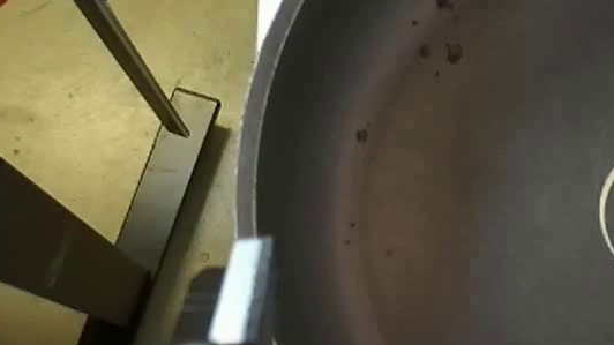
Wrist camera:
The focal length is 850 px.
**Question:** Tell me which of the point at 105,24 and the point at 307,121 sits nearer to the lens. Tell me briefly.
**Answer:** The closer one is the point at 307,121.

